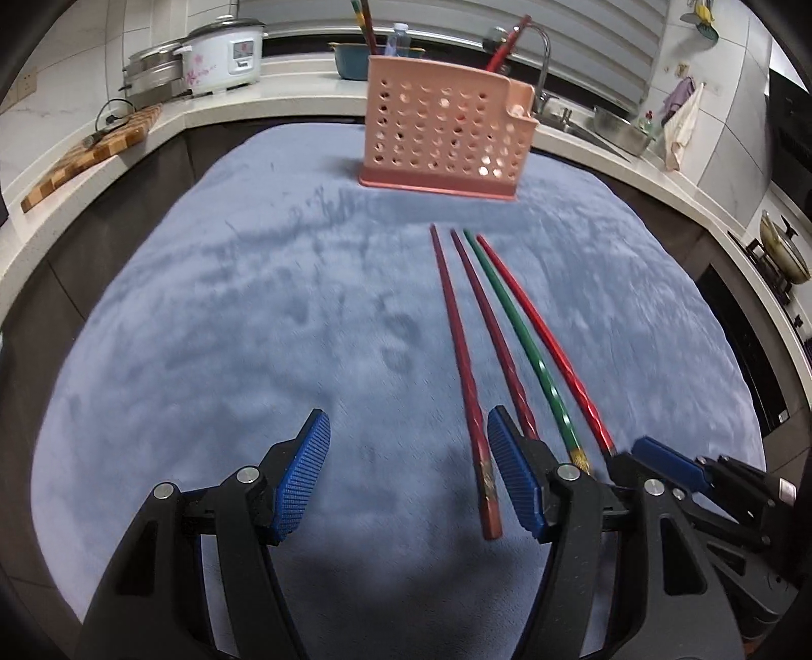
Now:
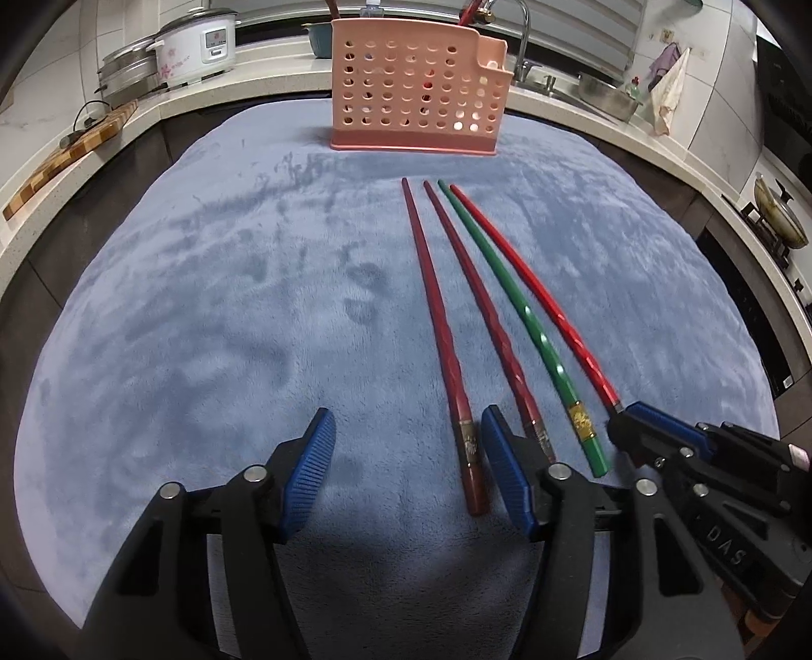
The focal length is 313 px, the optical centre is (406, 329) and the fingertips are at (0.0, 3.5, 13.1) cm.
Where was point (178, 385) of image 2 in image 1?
[224, 418]
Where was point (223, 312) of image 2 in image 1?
[267, 352]
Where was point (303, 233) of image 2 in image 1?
[341, 277]
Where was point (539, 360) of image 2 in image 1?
[548, 410]
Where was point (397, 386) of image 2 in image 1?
[428, 430]
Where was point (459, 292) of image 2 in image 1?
[482, 345]
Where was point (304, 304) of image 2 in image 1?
[345, 350]
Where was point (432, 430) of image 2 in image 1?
[457, 469]
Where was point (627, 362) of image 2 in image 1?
[625, 411]
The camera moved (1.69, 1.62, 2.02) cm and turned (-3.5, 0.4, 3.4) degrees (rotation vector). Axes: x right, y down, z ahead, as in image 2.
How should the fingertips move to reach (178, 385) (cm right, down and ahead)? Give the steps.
Match in image 1: (224, 418)
Lens distortion: too large to triangulate
Depth ≈ 11.8 cm
Right of the camera ≈ -10.9 cm
Down from the camera ≈ 2.7 cm
From the fingertips = (right, down, depth) - fingertips = (-10.9, 2.7, 11.8) - (0.0, 3.5, 13.1) = (-10.9, -0.8, -1.3) cm
Would the fingertips close on that exact spot? no
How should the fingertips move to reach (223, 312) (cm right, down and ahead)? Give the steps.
Match in image 1: (267, 352)
Lens distortion: too large to triangulate
Depth ≈ 14.3 cm
Right of the camera ≈ -9.6 cm
Down from the camera ≈ -0.9 cm
From the fingertips = (right, down, depth) - fingertips = (-9.6, -0.9, 14.3) - (0.0, 3.5, 13.1) = (-9.6, -4.4, 1.2) cm
Would the fingertips close on that exact spot? no
